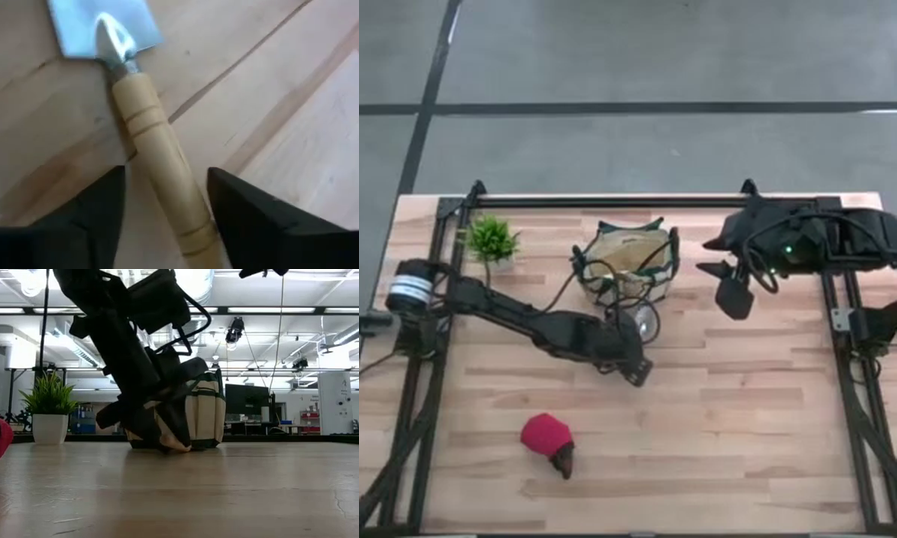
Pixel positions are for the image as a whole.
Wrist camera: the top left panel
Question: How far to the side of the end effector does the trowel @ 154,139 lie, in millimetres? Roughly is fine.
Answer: Left by 6mm.

